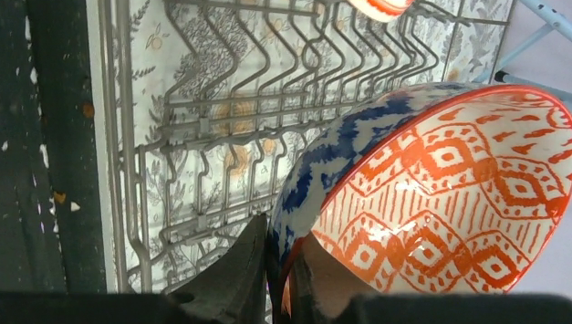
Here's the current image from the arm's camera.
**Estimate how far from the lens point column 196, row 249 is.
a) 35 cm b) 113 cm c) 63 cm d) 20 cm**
a

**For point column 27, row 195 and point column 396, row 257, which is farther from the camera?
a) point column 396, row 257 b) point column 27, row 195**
b

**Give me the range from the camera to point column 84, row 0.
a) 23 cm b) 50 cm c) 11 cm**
a

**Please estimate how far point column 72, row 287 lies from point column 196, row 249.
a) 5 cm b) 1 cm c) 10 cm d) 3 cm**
c

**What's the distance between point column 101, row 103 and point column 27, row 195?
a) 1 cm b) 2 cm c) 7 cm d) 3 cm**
c

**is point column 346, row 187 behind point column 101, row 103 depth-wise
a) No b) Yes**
a

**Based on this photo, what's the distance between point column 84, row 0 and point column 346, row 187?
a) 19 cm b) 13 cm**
a

